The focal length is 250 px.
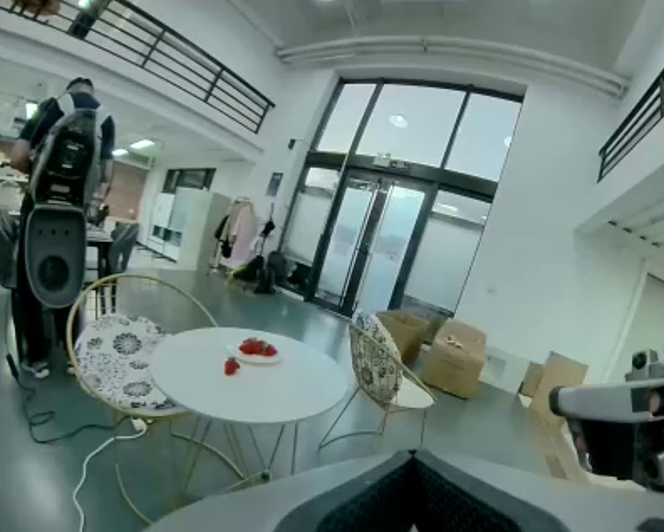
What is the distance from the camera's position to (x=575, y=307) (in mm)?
2282

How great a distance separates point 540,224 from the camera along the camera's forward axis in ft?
8.87

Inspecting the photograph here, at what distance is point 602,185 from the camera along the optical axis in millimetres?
1848

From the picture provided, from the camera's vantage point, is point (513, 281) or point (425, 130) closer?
point (513, 281)

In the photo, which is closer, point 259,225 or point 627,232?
point 627,232

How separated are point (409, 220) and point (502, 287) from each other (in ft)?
5.85

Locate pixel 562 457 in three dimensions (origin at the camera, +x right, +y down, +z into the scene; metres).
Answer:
(1.973, 1.645, 1.191)

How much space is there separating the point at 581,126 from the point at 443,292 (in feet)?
11.09

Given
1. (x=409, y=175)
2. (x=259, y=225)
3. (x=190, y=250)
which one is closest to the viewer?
(x=409, y=175)

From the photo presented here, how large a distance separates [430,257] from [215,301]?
3.21 m

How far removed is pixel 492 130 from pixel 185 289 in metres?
5.29

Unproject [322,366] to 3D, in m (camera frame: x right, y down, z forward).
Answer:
(-0.036, 0.286, 0.705)

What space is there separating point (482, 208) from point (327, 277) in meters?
2.76

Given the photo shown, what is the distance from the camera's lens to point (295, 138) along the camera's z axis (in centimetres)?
497.1

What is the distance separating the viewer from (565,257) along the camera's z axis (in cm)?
245.6

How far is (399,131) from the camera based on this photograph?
4.24 metres

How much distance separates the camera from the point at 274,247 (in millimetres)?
4911

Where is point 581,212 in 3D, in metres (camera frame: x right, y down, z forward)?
(3.077, -0.918, 2.322)

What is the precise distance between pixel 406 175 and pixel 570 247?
2.72m

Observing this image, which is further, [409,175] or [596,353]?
[409,175]

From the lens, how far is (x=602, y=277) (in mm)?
2137

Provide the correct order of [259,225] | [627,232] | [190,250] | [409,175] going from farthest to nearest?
[190,250]
[259,225]
[409,175]
[627,232]

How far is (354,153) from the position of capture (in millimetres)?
4580
